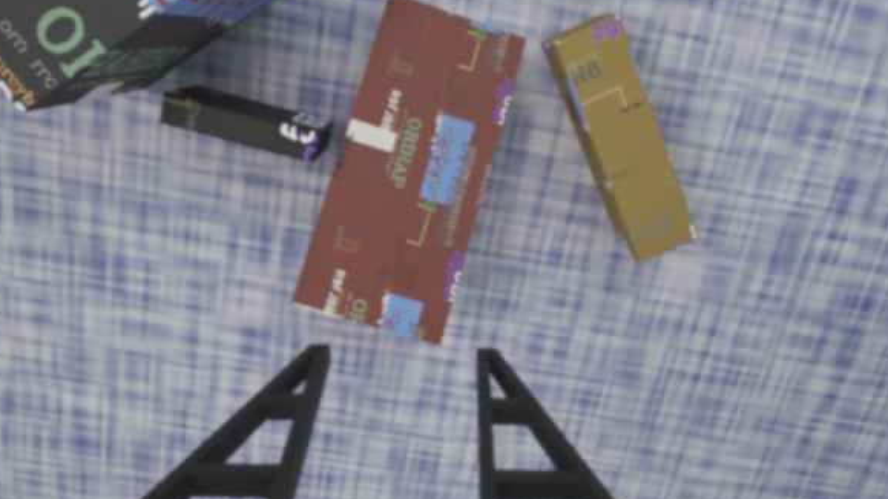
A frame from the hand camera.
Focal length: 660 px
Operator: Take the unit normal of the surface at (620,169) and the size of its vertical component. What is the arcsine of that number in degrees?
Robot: 90
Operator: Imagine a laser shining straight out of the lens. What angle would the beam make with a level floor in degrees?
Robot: 72
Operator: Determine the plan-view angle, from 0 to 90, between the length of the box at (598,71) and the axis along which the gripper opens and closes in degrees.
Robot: 64
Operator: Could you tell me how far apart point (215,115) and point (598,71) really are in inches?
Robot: 5.3
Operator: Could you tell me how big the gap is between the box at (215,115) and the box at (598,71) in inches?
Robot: 3.4
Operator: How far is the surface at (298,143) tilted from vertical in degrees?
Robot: 90
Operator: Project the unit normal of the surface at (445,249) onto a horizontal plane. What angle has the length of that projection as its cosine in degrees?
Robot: 65
